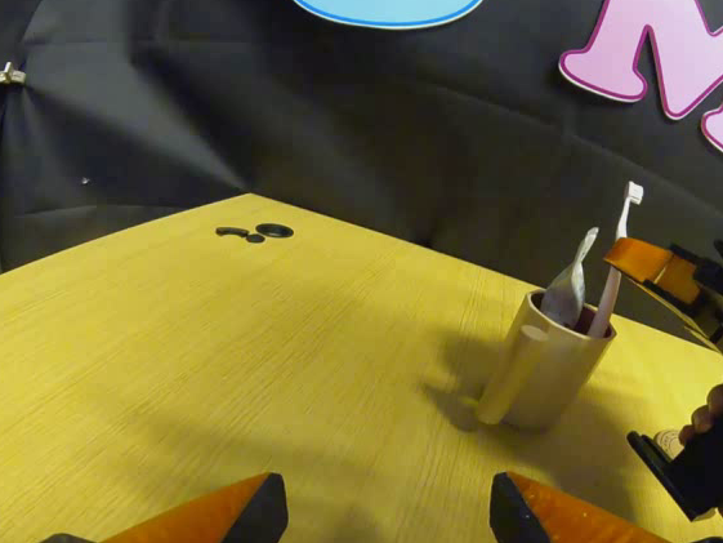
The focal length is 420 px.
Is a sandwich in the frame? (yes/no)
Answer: No
Do you see a grey toothpaste tube anywhere? (yes/no)
Answer: Yes
Tell me how far it is between pixel (172, 385) and the yellow desktop at pixel (151, 381). Answer in mm. Leave out the unit. Don't guess: give missing if it isn't shown.
Answer: 15
What's the distance to pixel (585, 53) from the camera position? Answer in mm. Leave out the unit.
Answer: 386
